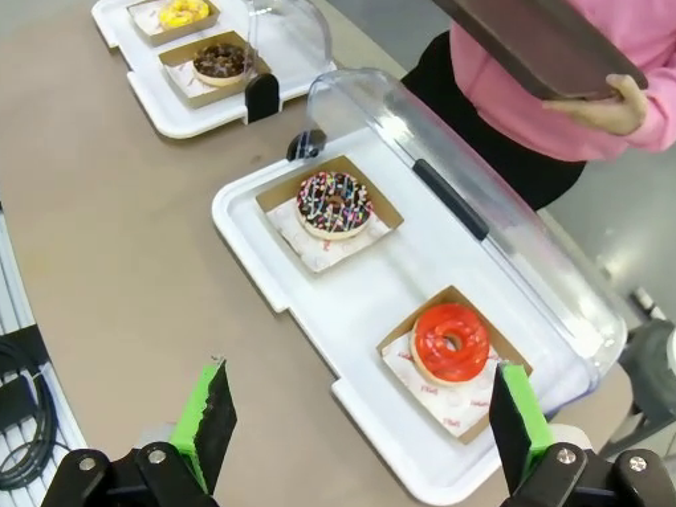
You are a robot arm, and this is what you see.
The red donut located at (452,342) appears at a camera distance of 52.7 centimetres.
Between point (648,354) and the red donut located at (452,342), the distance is 101.6 centimetres.
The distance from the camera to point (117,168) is 61.3 centimetres.
